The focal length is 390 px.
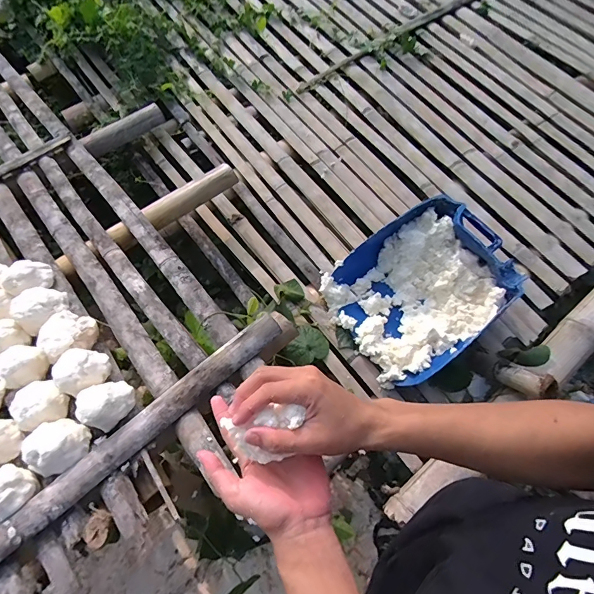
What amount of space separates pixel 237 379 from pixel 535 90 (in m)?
1.12

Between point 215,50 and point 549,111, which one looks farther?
point 215,50

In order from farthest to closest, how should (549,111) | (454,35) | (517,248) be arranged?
(454,35)
(549,111)
(517,248)

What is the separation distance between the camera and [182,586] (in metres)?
0.99

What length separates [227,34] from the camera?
1265 mm

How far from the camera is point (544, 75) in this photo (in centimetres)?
110.2

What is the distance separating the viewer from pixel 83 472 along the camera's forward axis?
54.5 cm

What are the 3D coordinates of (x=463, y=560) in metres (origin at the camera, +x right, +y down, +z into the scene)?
(0.139, 0.220, 0.327)

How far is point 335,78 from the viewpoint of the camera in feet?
3.80

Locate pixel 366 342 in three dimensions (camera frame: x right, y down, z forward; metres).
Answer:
(0.144, 0.093, 0.806)

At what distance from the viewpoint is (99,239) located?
0.81 meters

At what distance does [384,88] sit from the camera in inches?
44.67

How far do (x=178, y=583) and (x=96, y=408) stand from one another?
0.72 m

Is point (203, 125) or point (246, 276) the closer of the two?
point (246, 276)

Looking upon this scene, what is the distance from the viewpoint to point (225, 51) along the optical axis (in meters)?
1.24

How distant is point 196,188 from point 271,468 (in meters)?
0.65

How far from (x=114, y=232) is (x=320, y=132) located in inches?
24.03

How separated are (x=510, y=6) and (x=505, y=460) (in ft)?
4.82

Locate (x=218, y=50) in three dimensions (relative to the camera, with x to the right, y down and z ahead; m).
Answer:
(-0.248, -0.776, 1.238)

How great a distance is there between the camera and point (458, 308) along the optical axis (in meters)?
0.81

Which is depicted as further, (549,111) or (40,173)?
(549,111)

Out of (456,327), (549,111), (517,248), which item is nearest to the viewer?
(456,327)

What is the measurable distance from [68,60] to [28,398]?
3.797 ft
